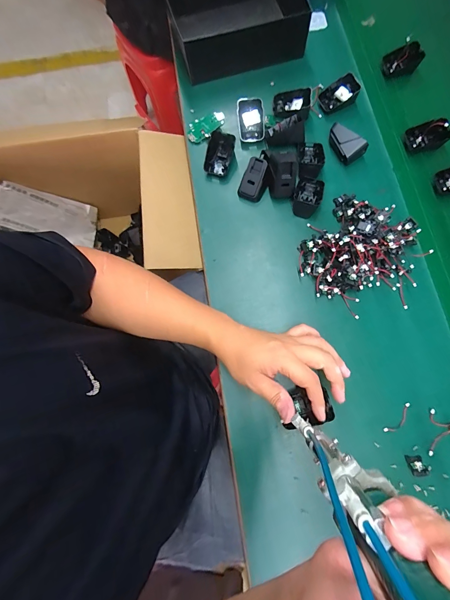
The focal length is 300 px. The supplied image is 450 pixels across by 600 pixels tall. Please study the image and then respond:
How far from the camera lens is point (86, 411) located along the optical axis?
298mm

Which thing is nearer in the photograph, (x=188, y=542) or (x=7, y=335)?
(x=7, y=335)

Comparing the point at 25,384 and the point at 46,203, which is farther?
the point at 46,203

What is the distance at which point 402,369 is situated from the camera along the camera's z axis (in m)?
0.423

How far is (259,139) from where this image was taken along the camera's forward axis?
0.499m

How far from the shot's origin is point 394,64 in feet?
1.578

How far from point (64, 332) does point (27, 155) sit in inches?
23.69

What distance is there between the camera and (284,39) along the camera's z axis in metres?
0.475

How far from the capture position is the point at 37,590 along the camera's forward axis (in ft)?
0.736

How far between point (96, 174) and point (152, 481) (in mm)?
752

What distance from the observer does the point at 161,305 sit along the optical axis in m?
0.410

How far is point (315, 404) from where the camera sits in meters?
0.355

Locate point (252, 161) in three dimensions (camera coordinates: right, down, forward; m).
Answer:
(0.047, -0.226, 0.451)

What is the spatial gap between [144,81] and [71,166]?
0.463 metres

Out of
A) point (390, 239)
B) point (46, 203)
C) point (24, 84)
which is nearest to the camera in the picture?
point (390, 239)

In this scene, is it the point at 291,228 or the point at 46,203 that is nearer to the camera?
the point at 291,228

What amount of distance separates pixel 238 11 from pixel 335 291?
0.608m

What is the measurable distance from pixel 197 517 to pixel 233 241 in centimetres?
44.1

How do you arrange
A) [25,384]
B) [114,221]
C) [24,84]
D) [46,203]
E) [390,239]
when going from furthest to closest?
1. [24,84]
2. [114,221]
3. [46,203]
4. [390,239]
5. [25,384]

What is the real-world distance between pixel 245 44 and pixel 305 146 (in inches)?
8.41

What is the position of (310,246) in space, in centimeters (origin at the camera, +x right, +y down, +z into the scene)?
(13.5, -8.5, 44.3)

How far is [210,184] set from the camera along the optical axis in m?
0.504

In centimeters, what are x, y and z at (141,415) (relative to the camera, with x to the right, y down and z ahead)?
(-9.5, 13.0, 37.8)
